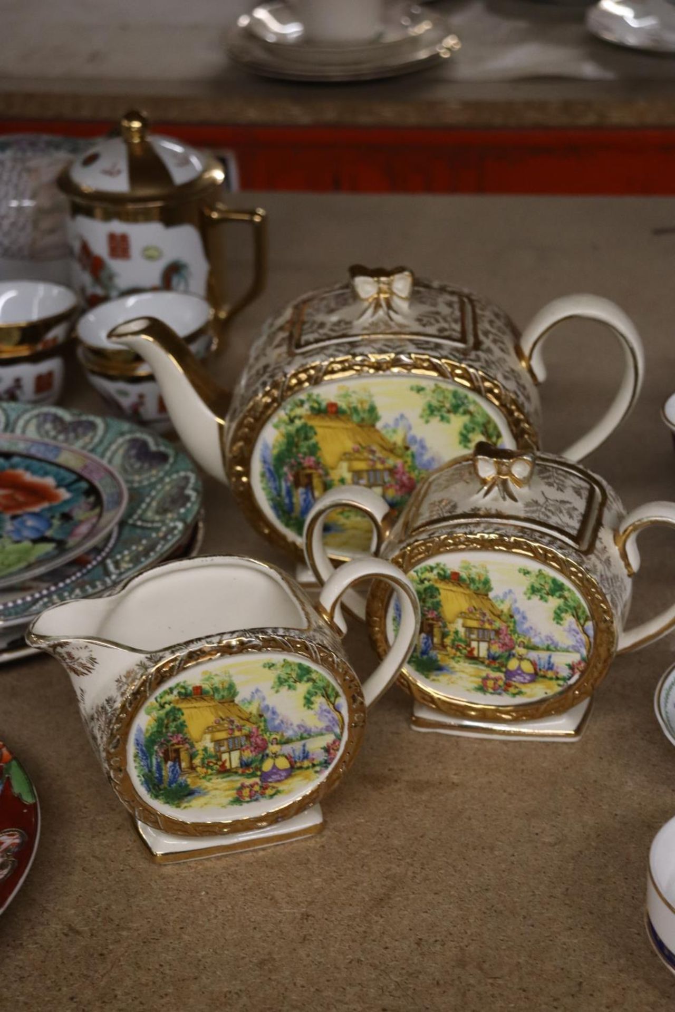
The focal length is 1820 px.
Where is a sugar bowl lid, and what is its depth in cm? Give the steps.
Position in the image: (513, 495)
Edges: (418, 491), (606, 499)
Size in the image = √((606 − 418)² + (499 − 491)²) = 188 px
Physical size ≈ 7.0 cm
Distance from the camera = focal length × physical size / size in the image = 1820 × 7.0 / 188 = 67.8 cm
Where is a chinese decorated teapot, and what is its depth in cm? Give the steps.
Position in the image: (368, 392)
Edges: (174, 425), (639, 344)
Size in the image = √((639 − 174)² + (425 − 344)²) = 472 px
Physical size ≈ 19.6 cm
Distance from the camera = focal length × physical size / size in the image = 1820 × 19.6 / 472 = 75.6 cm
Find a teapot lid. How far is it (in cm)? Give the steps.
Position in the image: (385, 311)
Edges: (271, 321), (502, 311)
Size in the image = √((502 − 271)² + (321 − 311)²) = 231 px
Physical size ≈ 9.6 cm
Distance from the camera = focal length × physical size / size in the image = 1820 × 9.6 / 231 = 75.6 cm
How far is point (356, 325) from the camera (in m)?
0.750
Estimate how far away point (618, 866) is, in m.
0.649
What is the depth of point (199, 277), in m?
0.969
